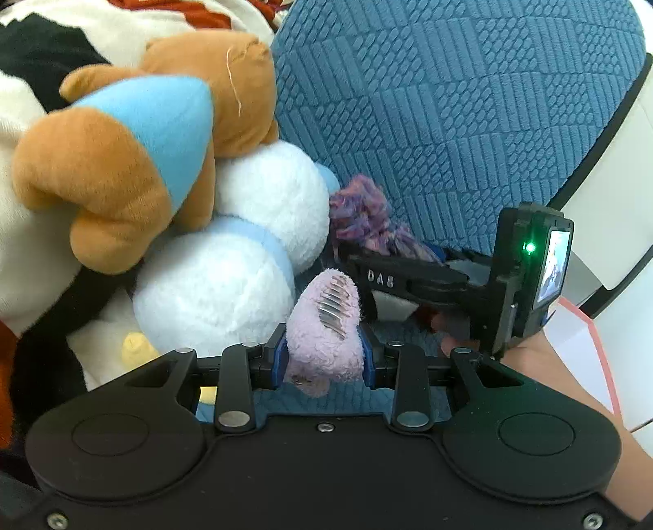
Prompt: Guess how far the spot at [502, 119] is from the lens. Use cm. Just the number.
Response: 25.5

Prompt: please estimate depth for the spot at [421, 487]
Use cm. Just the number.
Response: 4.1

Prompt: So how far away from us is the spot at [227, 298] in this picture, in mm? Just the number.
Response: 159

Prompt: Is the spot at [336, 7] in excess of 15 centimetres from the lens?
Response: yes

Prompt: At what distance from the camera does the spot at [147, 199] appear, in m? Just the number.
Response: 0.118

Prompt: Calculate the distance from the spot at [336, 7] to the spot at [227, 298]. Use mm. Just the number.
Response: 273

